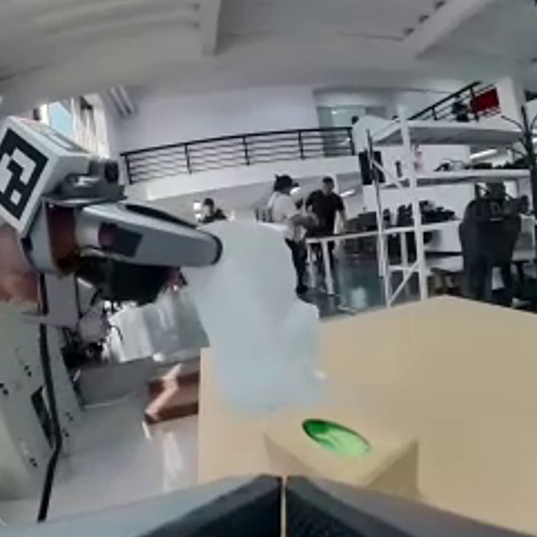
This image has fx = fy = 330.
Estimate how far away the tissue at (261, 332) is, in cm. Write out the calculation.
Physical size ≈ 14.8 cm
Edge pixels: (230, 221), (282, 406)
Size in pixels = √((282 − 230)² + (406 − 221)²) = 192 px
Depth = focal length × physical size ÷ size in pixels = 330 × 14.8 ÷ 192 = 25.4 cm
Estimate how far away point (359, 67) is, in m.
2.67
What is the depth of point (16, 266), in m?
0.23
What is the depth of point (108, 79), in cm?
221.3
